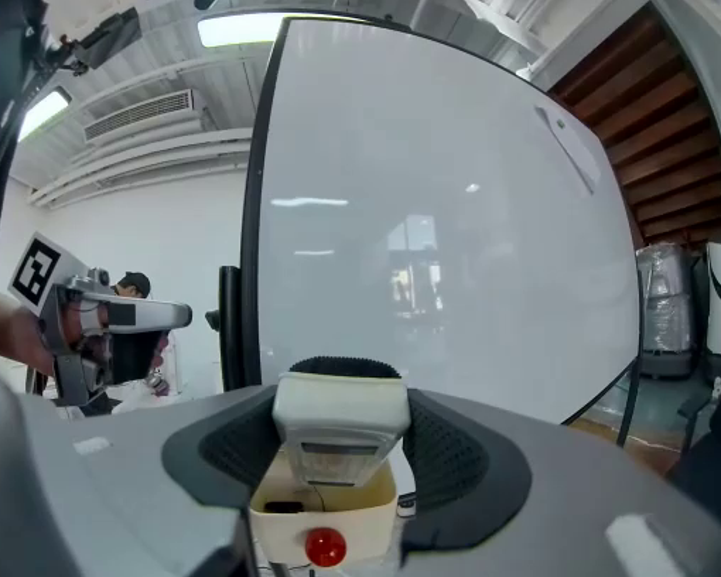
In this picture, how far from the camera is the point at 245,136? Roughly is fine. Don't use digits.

One hundred forty-nine centimetres.

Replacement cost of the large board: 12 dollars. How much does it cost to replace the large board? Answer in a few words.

12 dollars

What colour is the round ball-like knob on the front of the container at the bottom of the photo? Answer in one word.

Red

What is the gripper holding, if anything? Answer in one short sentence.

It is holding a white block-shaped object with a dark, fuzzy end, like a whiteboard eraser.

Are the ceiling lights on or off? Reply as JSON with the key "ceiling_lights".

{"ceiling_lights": "on"}

